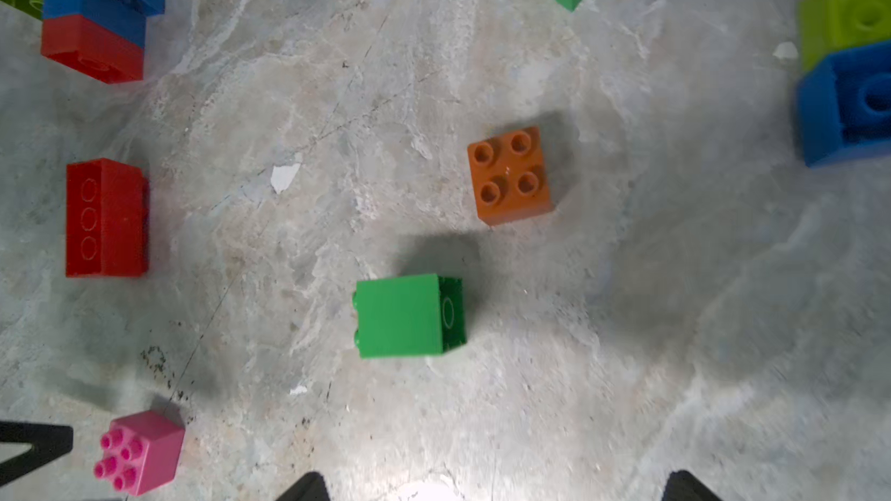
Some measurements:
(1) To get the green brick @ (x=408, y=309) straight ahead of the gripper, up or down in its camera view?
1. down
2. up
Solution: 2
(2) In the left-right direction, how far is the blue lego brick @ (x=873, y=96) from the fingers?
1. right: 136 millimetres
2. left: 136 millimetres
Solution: 1
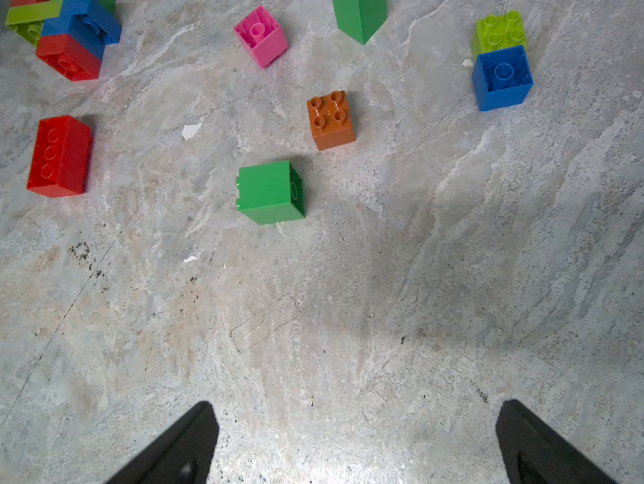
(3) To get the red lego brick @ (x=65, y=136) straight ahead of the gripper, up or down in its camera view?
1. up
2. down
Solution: 1
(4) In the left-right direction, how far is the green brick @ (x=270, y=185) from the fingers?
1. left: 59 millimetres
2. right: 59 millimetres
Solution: 1
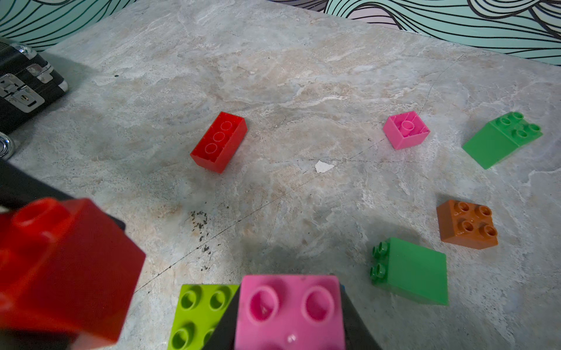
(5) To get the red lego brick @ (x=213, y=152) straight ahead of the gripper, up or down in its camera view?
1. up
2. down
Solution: 1
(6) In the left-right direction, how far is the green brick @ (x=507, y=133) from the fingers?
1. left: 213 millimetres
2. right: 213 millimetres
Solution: 2
